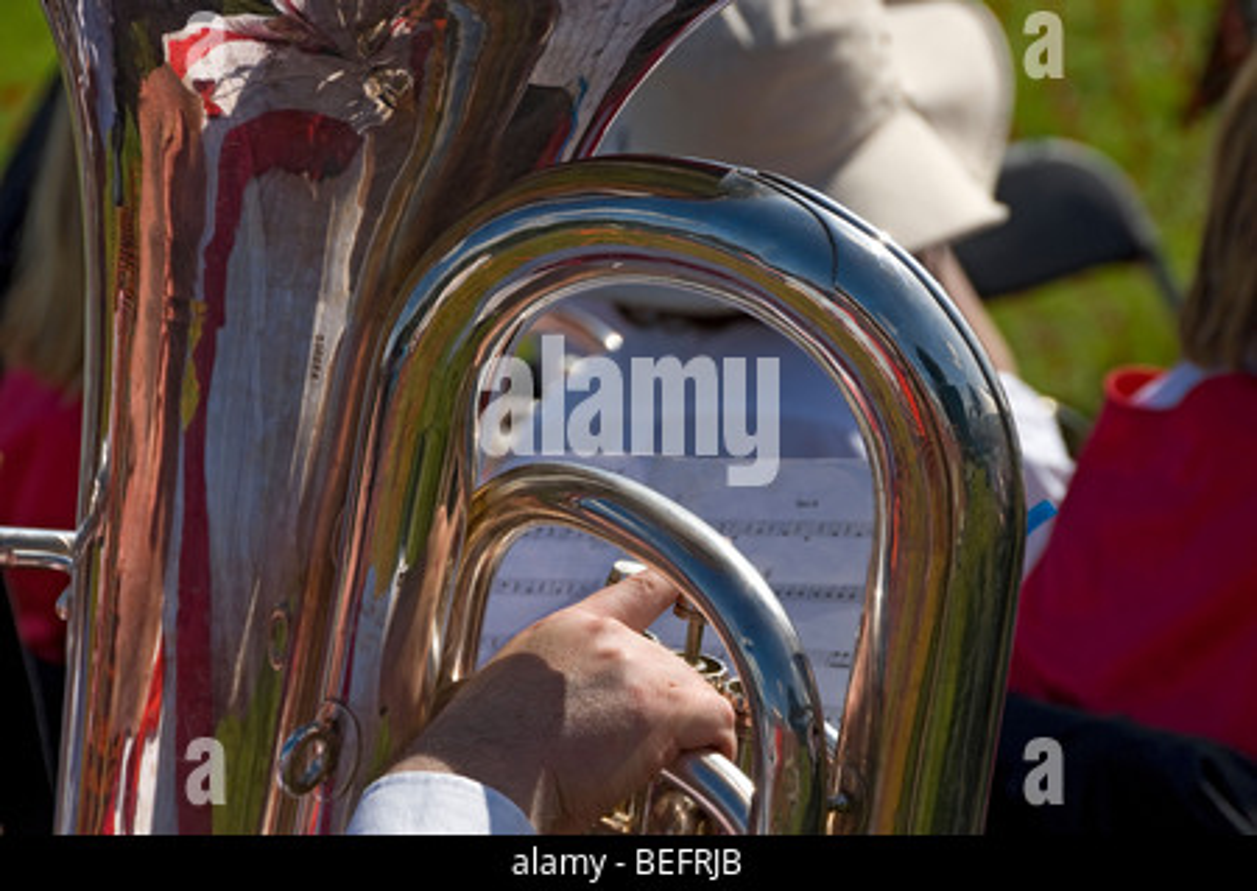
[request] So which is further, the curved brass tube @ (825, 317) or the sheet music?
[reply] the sheet music
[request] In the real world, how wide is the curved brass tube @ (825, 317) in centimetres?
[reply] 31 centimeters
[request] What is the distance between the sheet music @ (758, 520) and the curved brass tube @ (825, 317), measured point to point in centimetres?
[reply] 35 centimeters
